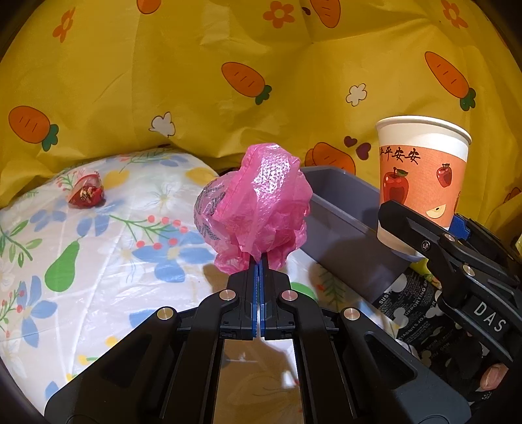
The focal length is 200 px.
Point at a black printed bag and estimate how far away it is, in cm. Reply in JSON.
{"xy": [411, 303], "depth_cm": 33.1}
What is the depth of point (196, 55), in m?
0.346
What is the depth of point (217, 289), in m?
0.203
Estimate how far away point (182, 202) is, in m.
0.300
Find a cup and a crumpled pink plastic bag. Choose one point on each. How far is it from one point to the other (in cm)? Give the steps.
Cup: pixel (424, 176), depth: about 8.0 cm
Crumpled pink plastic bag: pixel (258, 209), depth: about 9.3 cm
Difference across the image: about 9.3 cm
Depth difference = 9.3 - 8.0 = 1.3 cm
Distance = sqrt(difference across the image^2 + depth difference^2) = sqrt(9.3^2 + 1.3^2) = 9.4 cm
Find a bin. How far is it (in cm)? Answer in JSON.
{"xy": [343, 222], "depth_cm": 22.0}
